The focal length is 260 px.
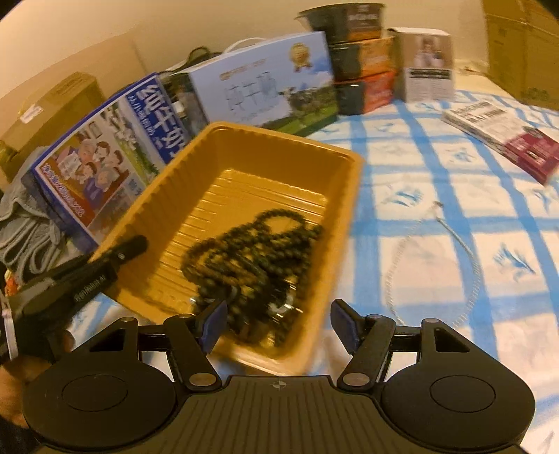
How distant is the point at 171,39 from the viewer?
934 mm

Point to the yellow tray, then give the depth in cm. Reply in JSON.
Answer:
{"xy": [349, 196], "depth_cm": 26.0}

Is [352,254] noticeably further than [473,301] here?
Yes

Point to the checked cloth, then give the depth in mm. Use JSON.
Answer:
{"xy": [437, 168], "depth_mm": 326}

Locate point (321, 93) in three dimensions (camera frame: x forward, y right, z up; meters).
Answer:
(0.443, 0.083, 0.286)

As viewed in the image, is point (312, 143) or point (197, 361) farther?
point (312, 143)

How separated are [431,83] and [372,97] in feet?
0.529

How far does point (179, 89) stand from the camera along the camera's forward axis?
14.46 inches

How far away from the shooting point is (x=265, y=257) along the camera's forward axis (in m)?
0.254

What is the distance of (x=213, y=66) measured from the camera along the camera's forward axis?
30.9 cm

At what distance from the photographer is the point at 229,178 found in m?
0.355

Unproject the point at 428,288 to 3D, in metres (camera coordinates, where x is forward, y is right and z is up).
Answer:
(0.218, 0.144, -0.045)

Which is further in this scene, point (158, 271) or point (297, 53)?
point (297, 53)

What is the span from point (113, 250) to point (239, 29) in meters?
1.191

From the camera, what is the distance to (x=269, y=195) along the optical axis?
13.32 inches

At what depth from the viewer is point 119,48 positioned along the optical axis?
2.834 feet

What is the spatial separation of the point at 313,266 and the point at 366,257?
0.064 m

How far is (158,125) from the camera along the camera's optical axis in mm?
380

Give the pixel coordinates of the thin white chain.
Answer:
(465, 251)

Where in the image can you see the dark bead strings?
(252, 255)

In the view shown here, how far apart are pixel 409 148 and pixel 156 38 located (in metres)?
1.345
